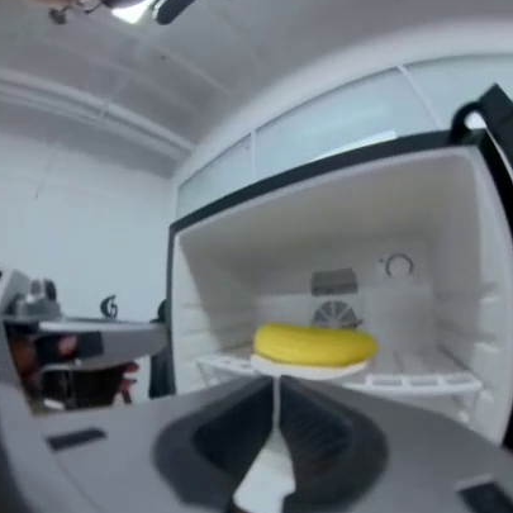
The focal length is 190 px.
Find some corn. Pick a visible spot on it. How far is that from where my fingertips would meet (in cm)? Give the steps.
Where the fingertips would meet: pixel (262, 375), depth ≈ 10.7 cm
Corn: pixel (284, 343), depth ≈ 20.2 cm
Forward = object depth - fingertip depth = 20.2 - 10.7 = 9.5 cm
Right of the fingertips ≈ 1.8 cm
Down from the fingertips ≈ 1.1 cm
Distance = √(forward² + right² + down²) = √(9.5² + 1.8² + 1.1²) = 9.7 cm
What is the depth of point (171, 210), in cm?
181.4
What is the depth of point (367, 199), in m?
0.178
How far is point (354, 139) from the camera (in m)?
0.764
